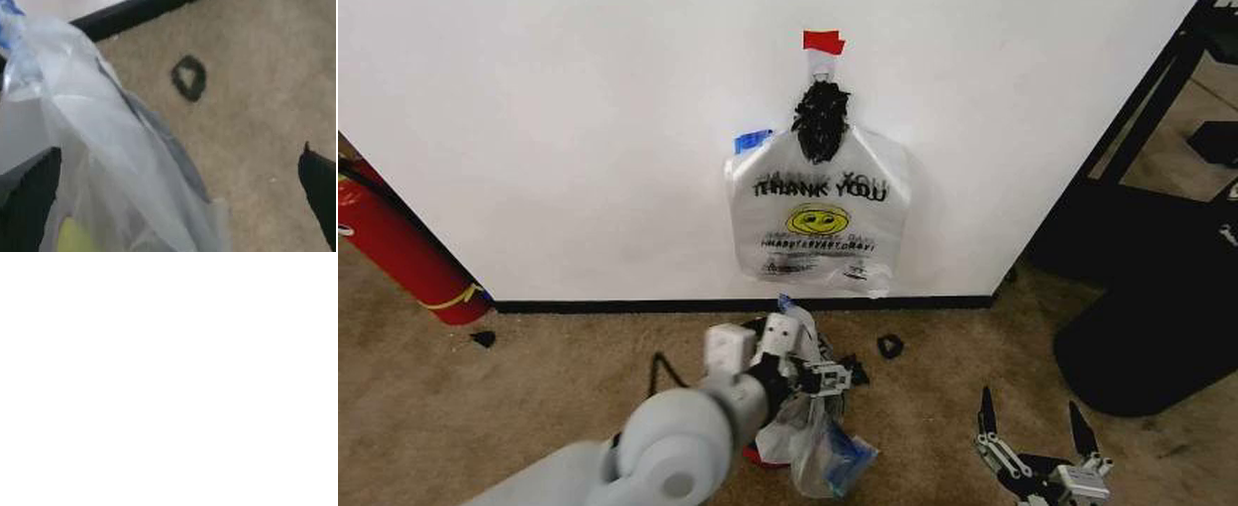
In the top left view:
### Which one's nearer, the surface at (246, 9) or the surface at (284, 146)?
the surface at (284, 146)

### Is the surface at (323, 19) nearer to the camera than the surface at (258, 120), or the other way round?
the surface at (258, 120)

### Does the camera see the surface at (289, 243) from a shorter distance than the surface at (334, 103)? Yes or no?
yes

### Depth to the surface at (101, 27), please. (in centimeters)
53.8 cm

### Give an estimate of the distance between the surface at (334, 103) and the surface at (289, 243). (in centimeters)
23.4 cm

